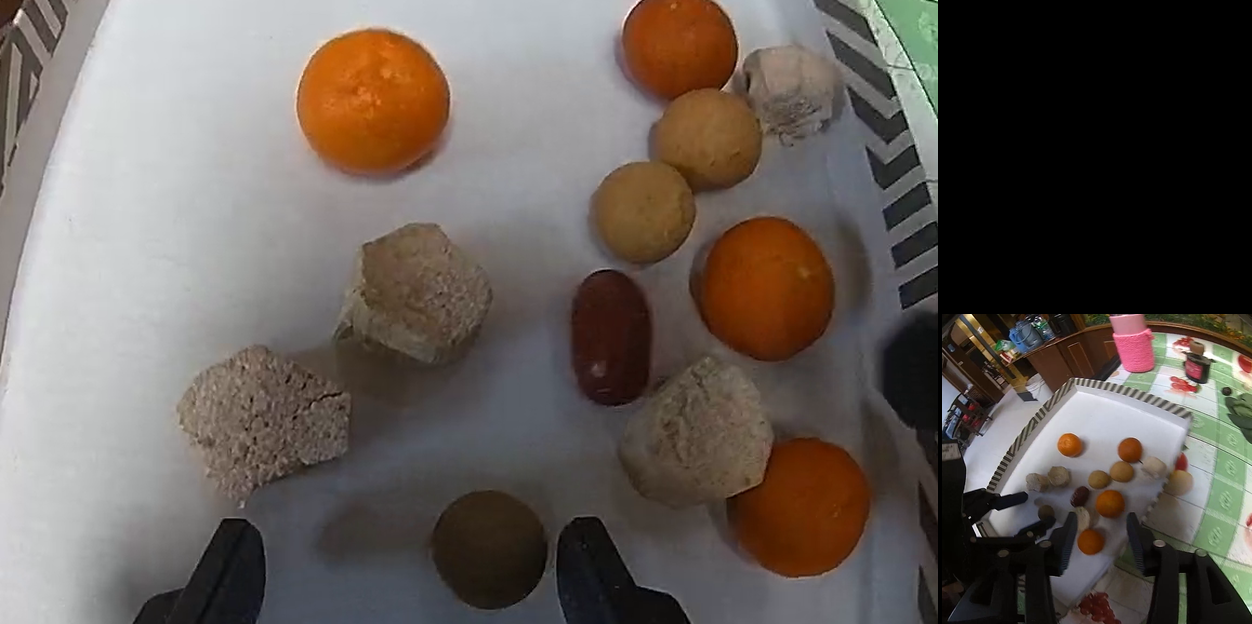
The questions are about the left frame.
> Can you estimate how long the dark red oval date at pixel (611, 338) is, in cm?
2.8cm.
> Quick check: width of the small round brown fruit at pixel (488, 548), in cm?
2.2cm.
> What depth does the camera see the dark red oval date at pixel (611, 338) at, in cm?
13.0cm.
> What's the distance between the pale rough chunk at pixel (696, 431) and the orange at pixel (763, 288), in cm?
3.3cm.
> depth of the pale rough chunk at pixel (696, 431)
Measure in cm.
12.3cm.
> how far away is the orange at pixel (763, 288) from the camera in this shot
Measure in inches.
4.9in.
